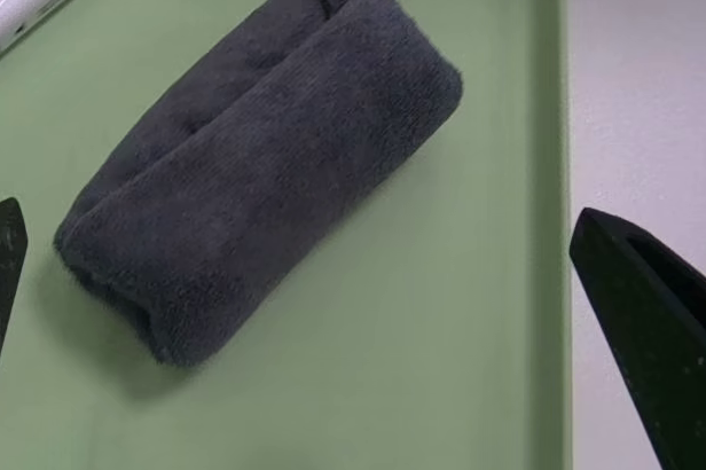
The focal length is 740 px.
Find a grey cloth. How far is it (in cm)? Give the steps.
Pixel: (319, 94)
Endpoints: (108, 304), (400, 10)
Apparent span = √((400 - 108)² + (304 - 10)²) = 414 px
Actual span ≈ 11.3 cm
Depth = focal length × actual span / apparent span = 740 × 11.3 / 414 = 20.2 cm
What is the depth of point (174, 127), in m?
0.193
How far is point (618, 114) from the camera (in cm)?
25.1
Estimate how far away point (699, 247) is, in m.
0.238
